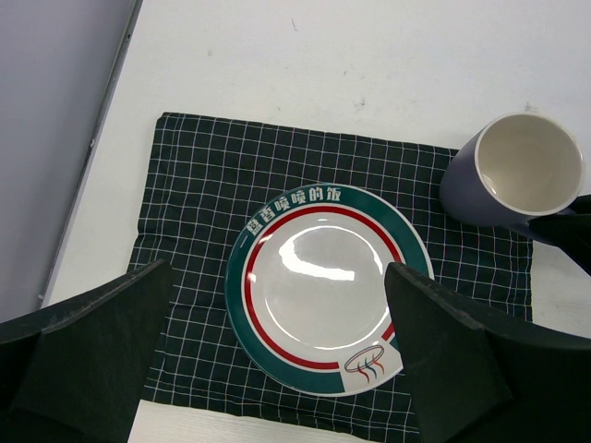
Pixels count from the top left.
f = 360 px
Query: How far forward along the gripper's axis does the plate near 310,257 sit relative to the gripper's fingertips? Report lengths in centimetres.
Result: 12.3
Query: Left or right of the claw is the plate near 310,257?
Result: right
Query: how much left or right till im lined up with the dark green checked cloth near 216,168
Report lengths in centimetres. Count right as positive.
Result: -7.5
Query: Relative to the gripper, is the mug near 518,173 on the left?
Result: No.
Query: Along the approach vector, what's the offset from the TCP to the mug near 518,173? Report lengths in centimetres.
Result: 15.9
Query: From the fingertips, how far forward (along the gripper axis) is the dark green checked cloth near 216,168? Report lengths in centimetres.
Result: 20.7
